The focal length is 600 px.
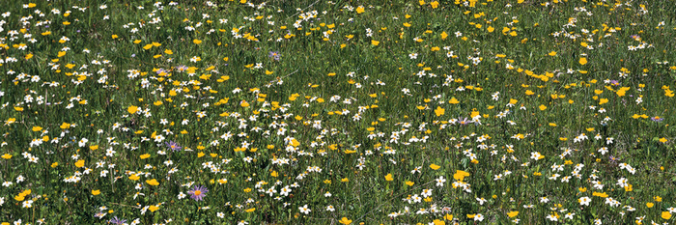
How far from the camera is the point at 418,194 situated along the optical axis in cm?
389

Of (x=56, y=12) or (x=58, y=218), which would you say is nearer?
(x=58, y=218)

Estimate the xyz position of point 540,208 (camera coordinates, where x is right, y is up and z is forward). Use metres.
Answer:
(1.25, -0.59, 3.72)

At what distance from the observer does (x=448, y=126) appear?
4688 mm

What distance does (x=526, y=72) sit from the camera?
5.17m

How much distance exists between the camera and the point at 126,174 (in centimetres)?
406

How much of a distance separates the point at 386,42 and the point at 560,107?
2016 millimetres

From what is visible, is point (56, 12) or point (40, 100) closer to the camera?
point (40, 100)

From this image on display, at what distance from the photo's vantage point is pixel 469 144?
170 inches

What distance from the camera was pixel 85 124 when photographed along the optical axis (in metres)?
4.76

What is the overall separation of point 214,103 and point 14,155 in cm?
149

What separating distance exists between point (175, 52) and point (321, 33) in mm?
1539

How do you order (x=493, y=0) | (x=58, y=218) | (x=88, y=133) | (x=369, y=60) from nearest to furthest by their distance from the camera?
(x=58, y=218) → (x=88, y=133) → (x=369, y=60) → (x=493, y=0)

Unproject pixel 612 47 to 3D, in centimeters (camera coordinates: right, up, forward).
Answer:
(275, 65, 601)

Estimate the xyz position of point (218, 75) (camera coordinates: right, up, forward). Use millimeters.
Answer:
(-1103, 339, 5547)

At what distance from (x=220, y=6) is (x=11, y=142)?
3.16 m

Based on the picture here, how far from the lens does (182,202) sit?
153 inches

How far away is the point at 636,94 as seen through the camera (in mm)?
5094

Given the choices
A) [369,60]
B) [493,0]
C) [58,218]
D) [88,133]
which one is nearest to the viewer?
[58,218]

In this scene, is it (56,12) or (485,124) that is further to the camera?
(56,12)

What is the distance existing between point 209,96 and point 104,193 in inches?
60.8

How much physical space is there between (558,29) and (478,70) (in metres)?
1.41

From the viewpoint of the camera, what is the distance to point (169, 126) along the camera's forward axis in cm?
473
